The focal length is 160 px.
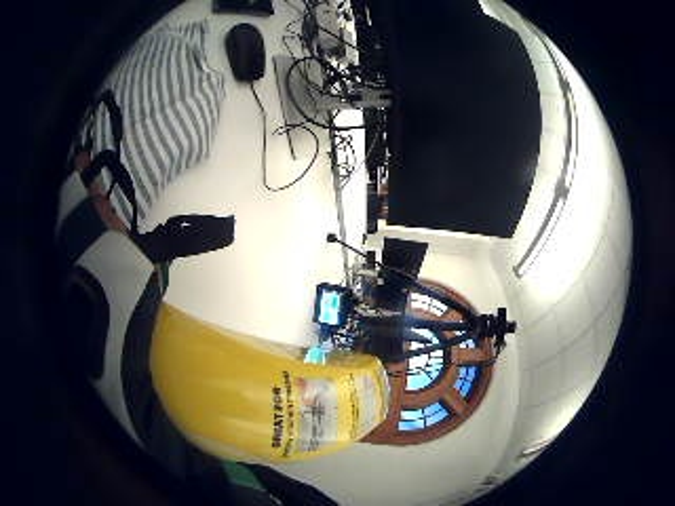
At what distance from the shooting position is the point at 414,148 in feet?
0.787

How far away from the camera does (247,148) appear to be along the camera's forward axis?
7.42 inches

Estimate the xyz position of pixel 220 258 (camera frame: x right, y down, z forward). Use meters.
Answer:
(-0.159, 0.019, 0.175)

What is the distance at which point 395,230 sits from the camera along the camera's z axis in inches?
123.39

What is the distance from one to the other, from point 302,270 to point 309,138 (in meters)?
0.329

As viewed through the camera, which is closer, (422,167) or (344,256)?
(422,167)

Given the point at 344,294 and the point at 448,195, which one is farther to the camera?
the point at 344,294

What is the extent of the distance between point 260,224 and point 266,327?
197 mm

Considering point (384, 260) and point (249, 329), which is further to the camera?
point (384, 260)

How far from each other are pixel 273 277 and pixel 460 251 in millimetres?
3838

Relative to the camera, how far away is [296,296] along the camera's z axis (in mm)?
374

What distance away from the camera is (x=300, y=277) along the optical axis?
38.9 cm

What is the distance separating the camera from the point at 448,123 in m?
0.196

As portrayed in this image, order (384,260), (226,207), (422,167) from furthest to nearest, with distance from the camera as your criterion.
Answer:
(384,260)
(422,167)
(226,207)

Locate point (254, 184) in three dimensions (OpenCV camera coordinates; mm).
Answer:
(-136, -91, 217)

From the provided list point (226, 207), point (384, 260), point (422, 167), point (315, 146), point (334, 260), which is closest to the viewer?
point (226, 207)

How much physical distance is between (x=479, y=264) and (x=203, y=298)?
152.65 inches

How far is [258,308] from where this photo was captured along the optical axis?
0.814ft

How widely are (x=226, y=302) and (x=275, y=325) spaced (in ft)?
0.463

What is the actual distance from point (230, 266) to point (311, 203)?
260mm

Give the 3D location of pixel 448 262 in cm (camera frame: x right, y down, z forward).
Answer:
(221.3, 39.3, 294.3)

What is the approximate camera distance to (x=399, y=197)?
29.4 centimetres

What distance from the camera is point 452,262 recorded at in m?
2.927
